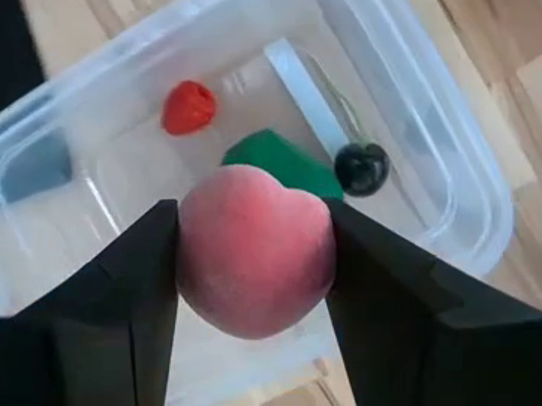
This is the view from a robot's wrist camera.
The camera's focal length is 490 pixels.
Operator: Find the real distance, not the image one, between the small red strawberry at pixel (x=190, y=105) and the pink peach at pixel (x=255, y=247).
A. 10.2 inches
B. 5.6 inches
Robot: B
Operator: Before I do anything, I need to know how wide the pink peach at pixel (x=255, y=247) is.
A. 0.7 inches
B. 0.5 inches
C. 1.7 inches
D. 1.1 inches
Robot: D
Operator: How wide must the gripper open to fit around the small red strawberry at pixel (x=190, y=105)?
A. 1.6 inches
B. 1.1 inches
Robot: B
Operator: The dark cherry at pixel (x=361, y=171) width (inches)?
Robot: 0.9 inches.
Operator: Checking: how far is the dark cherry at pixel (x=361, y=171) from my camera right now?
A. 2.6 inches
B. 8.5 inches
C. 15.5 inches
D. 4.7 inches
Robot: B
